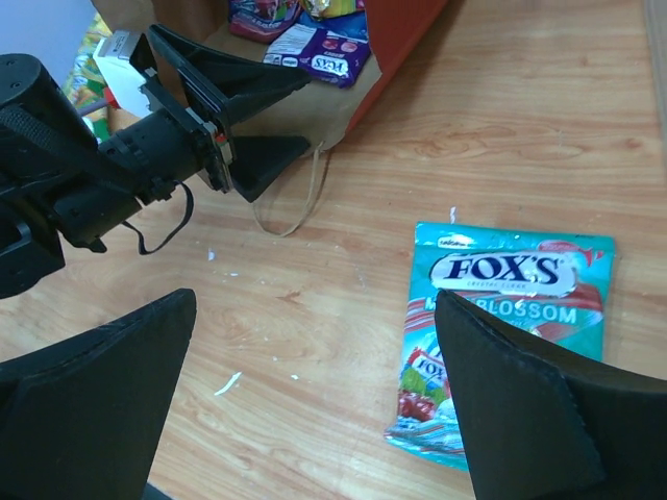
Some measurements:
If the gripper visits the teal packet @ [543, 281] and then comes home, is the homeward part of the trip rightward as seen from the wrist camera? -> No.
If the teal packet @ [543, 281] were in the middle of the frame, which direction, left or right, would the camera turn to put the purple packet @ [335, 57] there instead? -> Left.
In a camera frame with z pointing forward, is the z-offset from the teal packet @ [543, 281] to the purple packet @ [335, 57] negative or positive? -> Positive.
